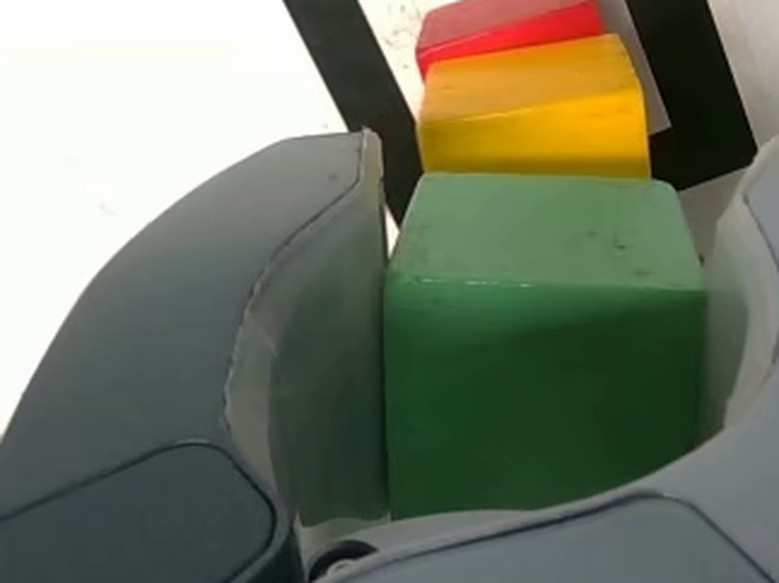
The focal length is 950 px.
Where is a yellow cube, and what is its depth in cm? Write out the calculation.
Pixel: (548, 107)
Edges: (423, 104), (642, 104)
Span in the image = 642 - 423 = 219 px
Physical span ~ 4.0 cm
Distance from the camera = focal length * physical span / span in the image = 950 * 4.0 / 219 = 17.4 cm
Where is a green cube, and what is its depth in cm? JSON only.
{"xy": [543, 295], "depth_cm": 10.9}
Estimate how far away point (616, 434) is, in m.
0.113
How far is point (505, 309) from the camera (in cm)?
11.0
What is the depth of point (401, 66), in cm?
24.7
